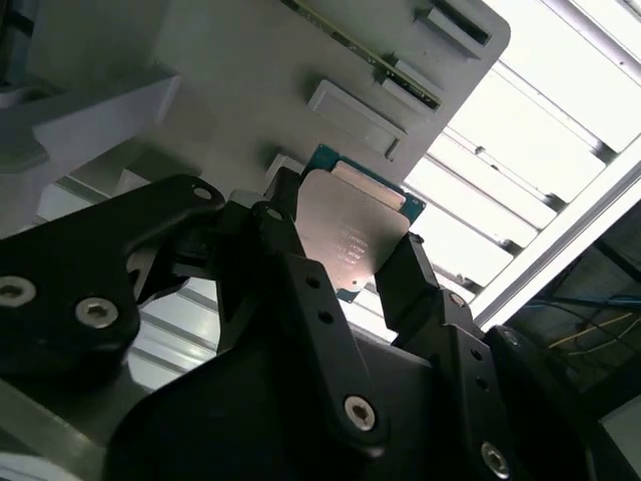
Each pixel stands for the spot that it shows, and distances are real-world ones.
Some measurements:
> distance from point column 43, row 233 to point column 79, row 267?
1.0 centimeters
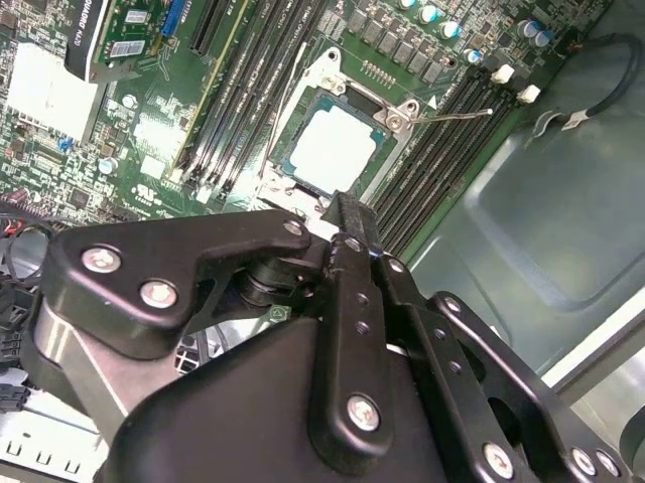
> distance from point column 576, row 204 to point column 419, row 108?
10.7 centimeters
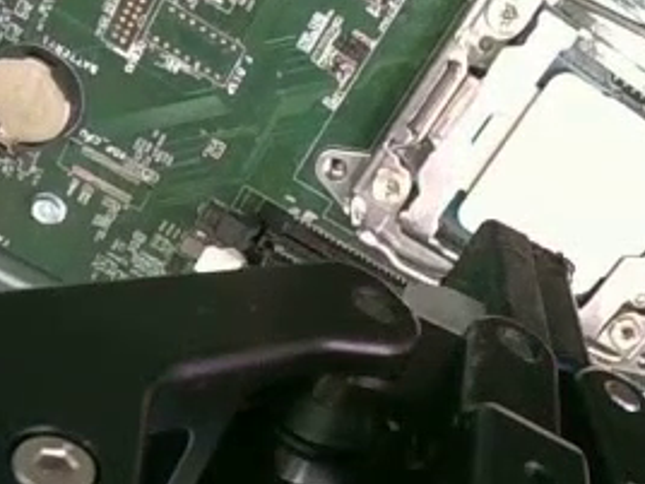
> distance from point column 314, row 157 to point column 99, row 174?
5.2 centimeters
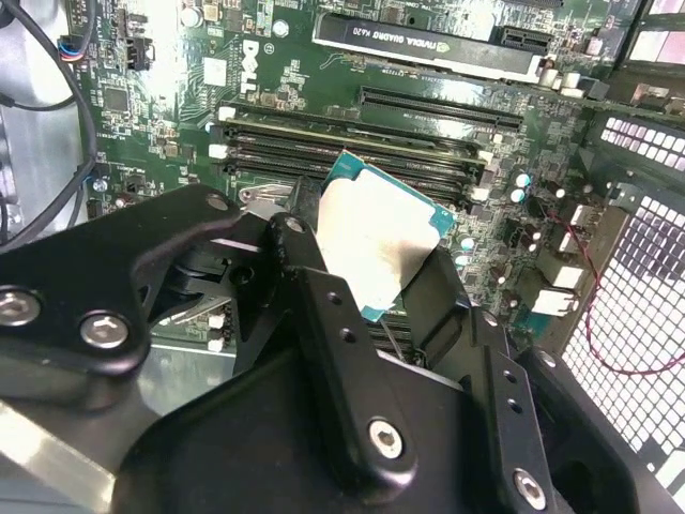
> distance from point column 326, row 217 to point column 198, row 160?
14.3 centimeters
